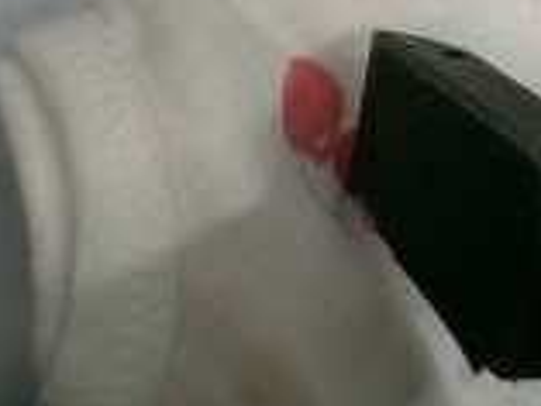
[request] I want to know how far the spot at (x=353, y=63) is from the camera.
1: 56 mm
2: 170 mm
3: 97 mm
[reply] 3
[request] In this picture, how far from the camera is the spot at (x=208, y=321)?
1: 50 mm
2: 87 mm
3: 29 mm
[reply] 2
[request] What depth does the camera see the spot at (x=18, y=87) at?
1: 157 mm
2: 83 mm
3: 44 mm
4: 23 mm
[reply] 2
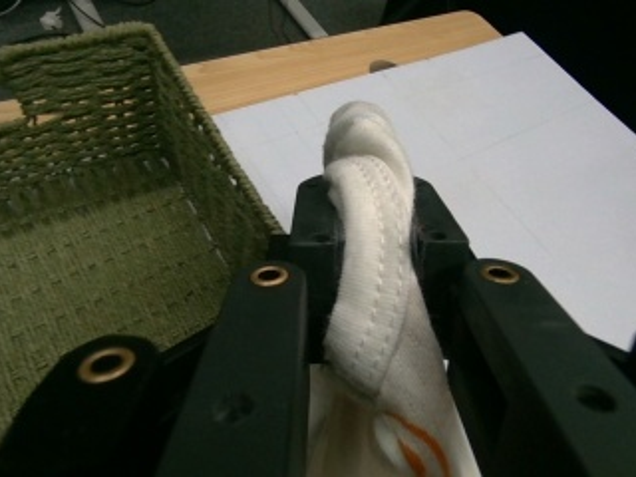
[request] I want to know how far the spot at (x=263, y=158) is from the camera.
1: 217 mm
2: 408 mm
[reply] 2
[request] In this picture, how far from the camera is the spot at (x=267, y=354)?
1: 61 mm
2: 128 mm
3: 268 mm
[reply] 1
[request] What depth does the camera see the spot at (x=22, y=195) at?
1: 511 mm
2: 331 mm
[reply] 2
